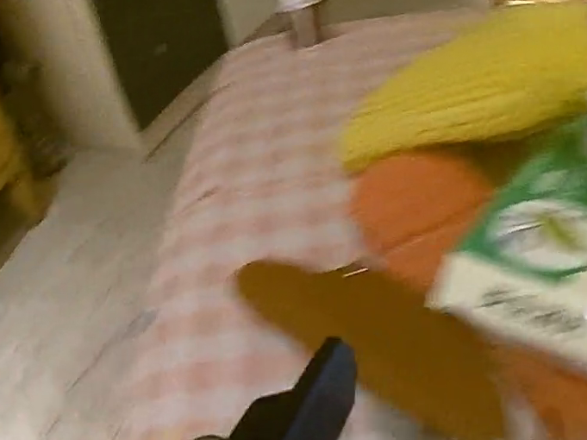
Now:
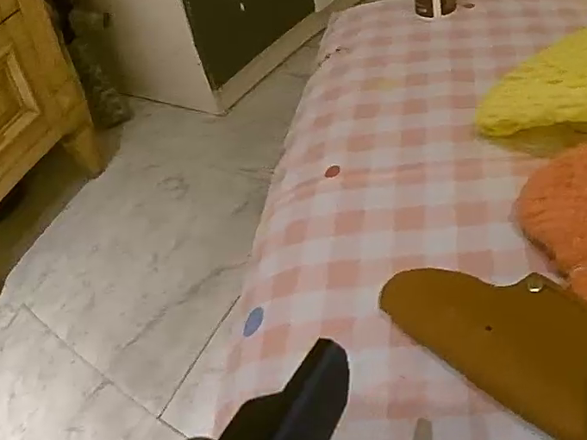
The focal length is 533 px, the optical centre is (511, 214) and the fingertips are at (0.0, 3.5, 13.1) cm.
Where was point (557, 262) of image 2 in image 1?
[378, 248]
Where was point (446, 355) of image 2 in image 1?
[290, 331]
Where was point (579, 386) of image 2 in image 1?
[389, 347]
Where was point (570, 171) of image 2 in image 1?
[387, 172]
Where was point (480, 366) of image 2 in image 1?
[312, 337]
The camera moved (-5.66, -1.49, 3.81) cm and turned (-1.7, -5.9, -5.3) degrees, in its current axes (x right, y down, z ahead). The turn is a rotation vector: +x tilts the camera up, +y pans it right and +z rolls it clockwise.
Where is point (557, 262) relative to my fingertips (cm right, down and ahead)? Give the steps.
In image 1: (378, 248)
Lens distortion: small
Corrected for the turn = (378, 248) rotated by (1.7, 5.9, 5.3) degrees = (433, 222)
Disparity in x = 433 - 557 = -124 px
Pixels from centre = 433 - 511 = -78 px
Depth = (focal length * move right - pixels from centre * move ahead) / disparity = (533 * (-5.66) - (-78) * 3.81) / (-124) = (-3016.78 - (-297.18)) / (-124) = -2719.6 / (-124) = 21.9 cm
Right of the camera = (x - centre x) * depth / focal length = (557 - 511) * 21.9 / 533 = 1.9 cm
Down from the camera = (y - centre y) * depth / focal length = (262 - 214) * 21.9 / 533 = 2.0 cm
From the fingertips = (right, down, depth) - fingertips = (1.9, 2.0, 21.9) - (0.0, 3.5, 13.1) = (1.9, -1.5, 8.8) cm
If I closed now, would that point be between the fingertips? no
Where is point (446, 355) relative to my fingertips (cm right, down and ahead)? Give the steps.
In image 1: (290, 331)
Lens distortion: too large to triangulate
Depth ~ 18.1 cm
Right of the camera = (x - centre x) * depth / focal length = (446 - 511) * 18.1 / 533 = -2.2 cm
Down from the camera = (y - centre y) * depth / focal length = (355 - 214) * 18.1 / 533 = 4.8 cm
From the fingertips = (right, down, depth) - fingertips = (-2.2, 4.8, 18.1) - (0.0, 3.5, 13.1) = (-2.2, 1.3, 5.0) cm
If I closed now, would that point be between the fingertips? no
